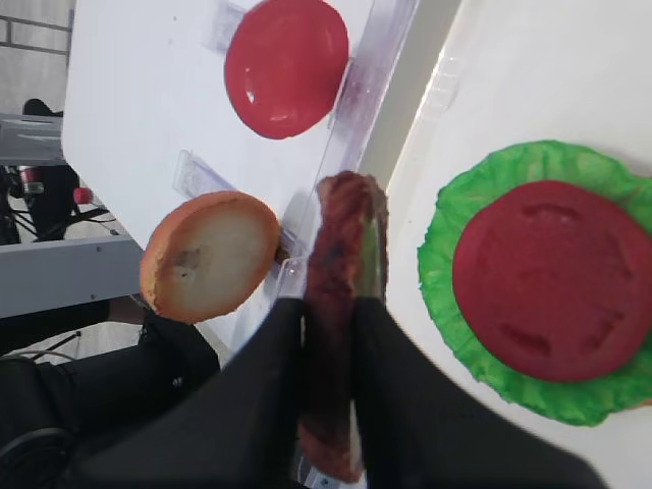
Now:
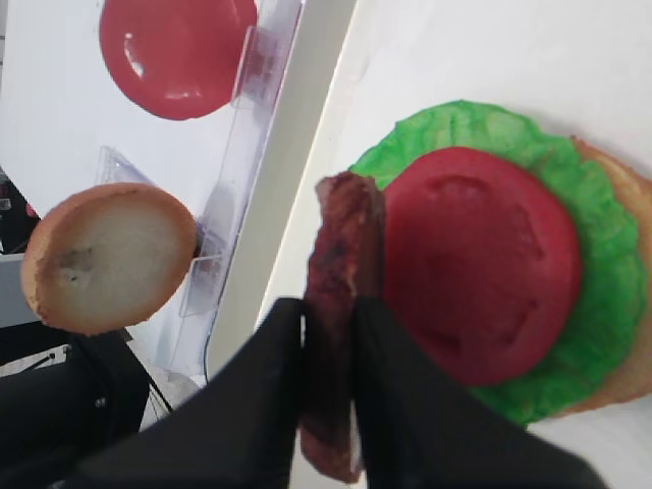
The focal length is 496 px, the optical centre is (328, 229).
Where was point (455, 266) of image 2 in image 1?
[548, 281]
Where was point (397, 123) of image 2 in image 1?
[490, 154]
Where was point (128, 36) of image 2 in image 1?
[247, 70]
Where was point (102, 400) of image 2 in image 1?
[179, 380]
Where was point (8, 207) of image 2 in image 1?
[41, 190]
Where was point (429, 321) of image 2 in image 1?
[521, 326]
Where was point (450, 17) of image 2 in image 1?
[538, 61]
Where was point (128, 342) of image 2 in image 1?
[199, 329]
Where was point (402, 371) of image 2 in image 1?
on the gripper
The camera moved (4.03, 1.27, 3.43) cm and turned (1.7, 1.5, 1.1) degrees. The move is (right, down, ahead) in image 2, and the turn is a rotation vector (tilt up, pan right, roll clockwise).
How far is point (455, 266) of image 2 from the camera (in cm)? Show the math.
Match in image 1: (548, 281)
Lens distortion: small
Corrected for the turn = (548, 281) rotated by (-1.7, -1.5, -1.1) degrees = (534, 291)
Disparity in x = 534 − 455 = 79 px
Pixels from centre = 534 − 328 = 206 px
Depth = (focal length × move right − pixels from centre × move ahead) / disparity = (496 × 4.03 − 206 × 3.43) / 79 = (1998.88 − 706.58) / 79 = 1292.3 / 79 = 16.4 cm
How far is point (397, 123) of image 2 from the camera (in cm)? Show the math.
Match in image 1: (490, 154)
Lens distortion: small
Corrected for the turn = (490, 154) rotated by (-1.7, -1.5, -1.1) degrees = (474, 167)
Disparity in x = 474 − 397 = 77 px
Pixels from centre = 474 − 328 = 146 px
Depth = (focal length × move right − pixels from centre × move ahead) / disparity = (496 × 4.03 − 146 × 3.43) / 77 = (1998.88 − 500.78) / 77 = 1498.1 / 77 = 19.5 cm
